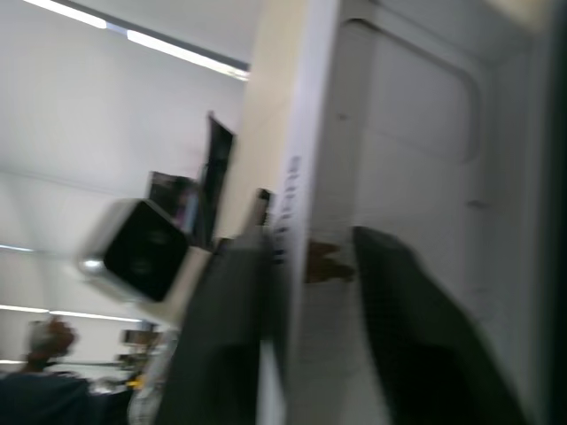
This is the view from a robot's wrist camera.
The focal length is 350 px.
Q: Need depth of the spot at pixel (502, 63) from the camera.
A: 13.0 cm
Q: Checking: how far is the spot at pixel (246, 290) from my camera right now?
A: 6.7 cm
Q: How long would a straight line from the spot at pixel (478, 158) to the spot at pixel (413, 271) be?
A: 7.3 cm
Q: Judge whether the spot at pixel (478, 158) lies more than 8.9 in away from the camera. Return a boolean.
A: false
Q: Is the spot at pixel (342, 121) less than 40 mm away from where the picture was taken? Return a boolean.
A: false
